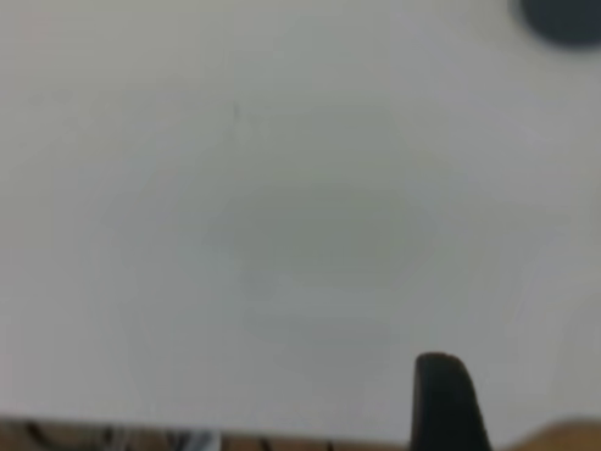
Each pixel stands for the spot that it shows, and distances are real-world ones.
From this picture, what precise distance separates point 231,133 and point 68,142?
115 millimetres

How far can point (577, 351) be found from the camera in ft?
1.547

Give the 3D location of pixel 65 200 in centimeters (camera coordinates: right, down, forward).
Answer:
(-16.2, -1.7, 52.1)

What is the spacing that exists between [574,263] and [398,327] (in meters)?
0.127

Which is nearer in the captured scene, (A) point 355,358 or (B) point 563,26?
(A) point 355,358

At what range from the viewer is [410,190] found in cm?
51.9

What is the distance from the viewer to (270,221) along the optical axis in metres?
0.512

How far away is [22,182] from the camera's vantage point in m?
0.528

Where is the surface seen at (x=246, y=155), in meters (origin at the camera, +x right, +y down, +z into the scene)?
(-0.038, -0.050, 0.532)

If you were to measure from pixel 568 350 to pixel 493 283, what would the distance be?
0.062 meters

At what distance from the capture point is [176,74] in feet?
1.839

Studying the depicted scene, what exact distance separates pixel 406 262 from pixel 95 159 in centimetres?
23.0

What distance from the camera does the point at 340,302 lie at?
1.601 feet

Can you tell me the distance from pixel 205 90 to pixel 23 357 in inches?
8.82

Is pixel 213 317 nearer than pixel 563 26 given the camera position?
Yes

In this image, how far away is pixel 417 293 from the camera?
0.489 m

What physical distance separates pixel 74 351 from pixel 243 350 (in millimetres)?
106

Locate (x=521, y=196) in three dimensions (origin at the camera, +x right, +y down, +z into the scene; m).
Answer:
(0.153, -0.020, 0.515)

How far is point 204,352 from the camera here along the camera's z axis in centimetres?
47.7

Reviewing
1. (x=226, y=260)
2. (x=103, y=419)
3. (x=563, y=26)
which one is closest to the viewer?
(x=103, y=419)

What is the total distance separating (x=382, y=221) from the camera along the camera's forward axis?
1.673 ft

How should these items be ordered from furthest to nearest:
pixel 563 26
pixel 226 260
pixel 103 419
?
pixel 563 26
pixel 226 260
pixel 103 419

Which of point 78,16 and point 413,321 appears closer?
point 413,321
